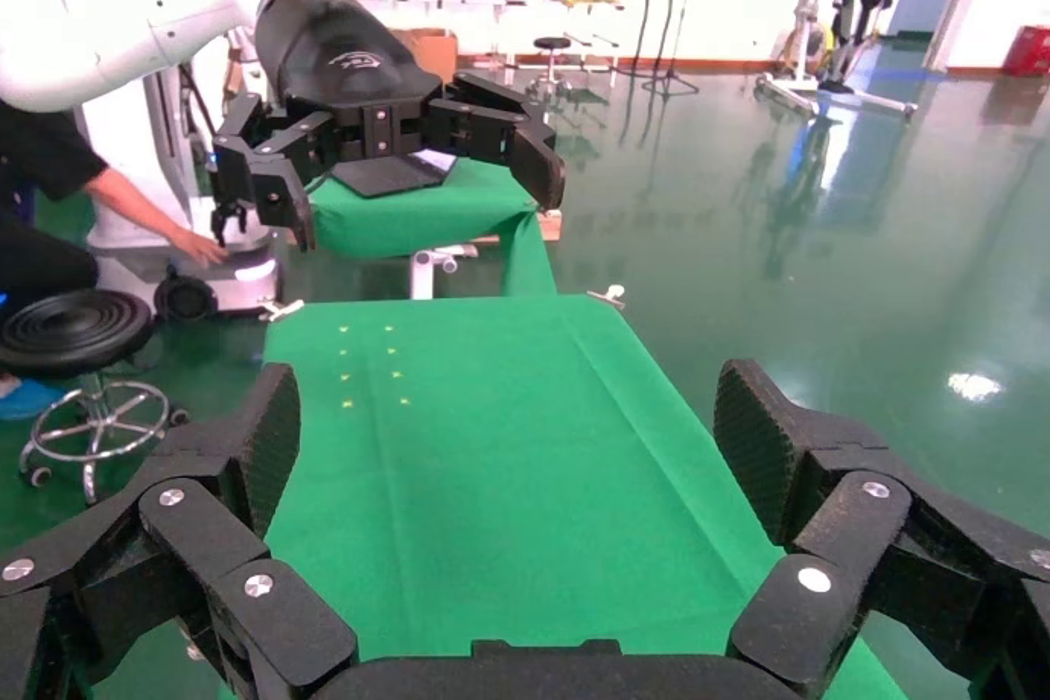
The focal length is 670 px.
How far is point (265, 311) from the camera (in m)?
1.984
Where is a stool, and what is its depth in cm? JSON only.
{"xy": [79, 330], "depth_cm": 121.7}
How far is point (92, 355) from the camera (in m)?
1.174
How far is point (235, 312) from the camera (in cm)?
197.0
